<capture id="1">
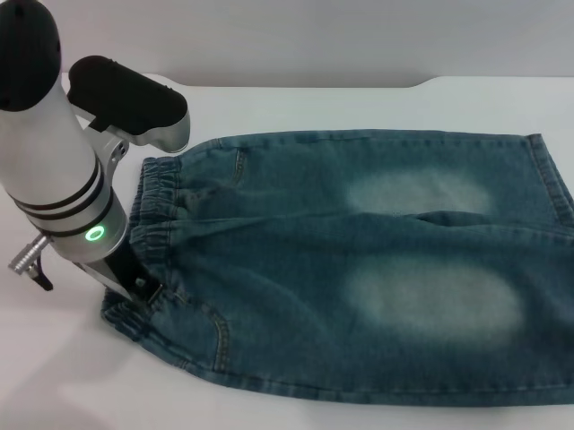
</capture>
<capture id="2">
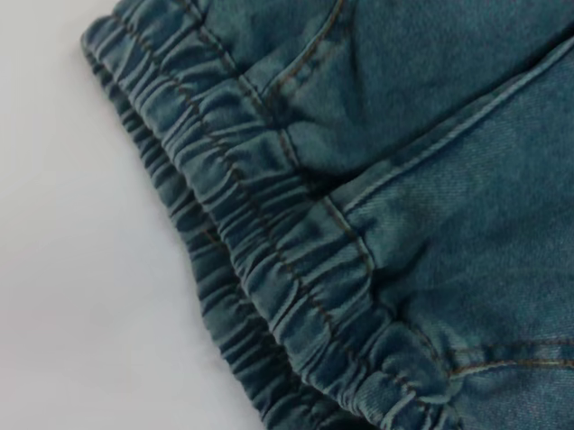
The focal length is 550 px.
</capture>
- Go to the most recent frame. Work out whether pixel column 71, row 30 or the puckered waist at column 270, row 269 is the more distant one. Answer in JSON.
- {"value": "pixel column 71, row 30"}
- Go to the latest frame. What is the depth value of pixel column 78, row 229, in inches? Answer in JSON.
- {"value_in": 9.2}
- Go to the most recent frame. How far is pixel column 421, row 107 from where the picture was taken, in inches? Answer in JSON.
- {"value_in": 8.7}
